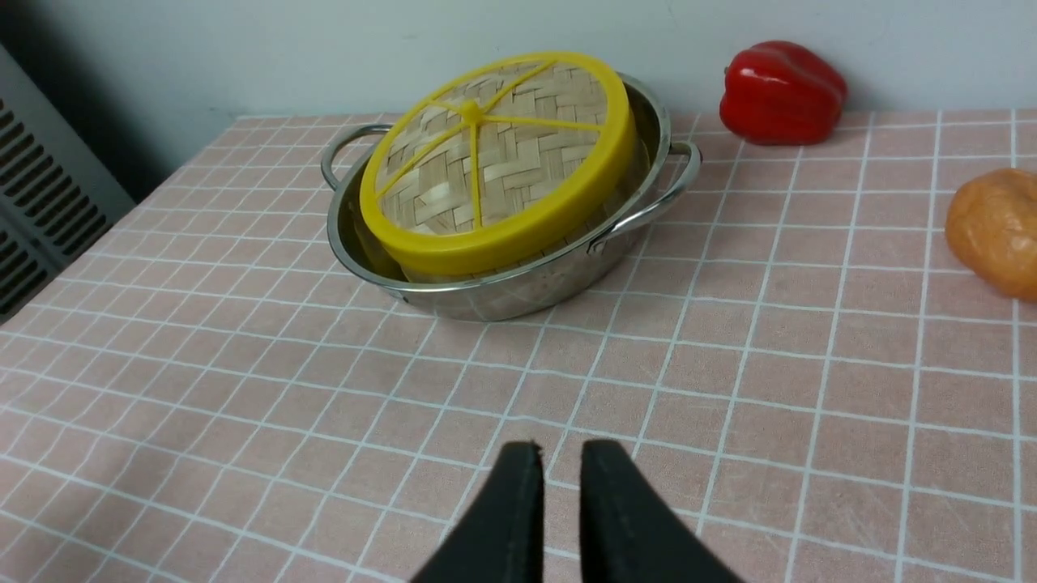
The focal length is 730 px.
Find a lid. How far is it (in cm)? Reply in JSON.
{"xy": [527, 122], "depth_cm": 53.2}
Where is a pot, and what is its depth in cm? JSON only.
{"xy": [509, 294], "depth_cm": 50.2}
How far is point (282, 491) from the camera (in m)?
0.516
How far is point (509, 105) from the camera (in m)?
0.552
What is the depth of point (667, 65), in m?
0.652
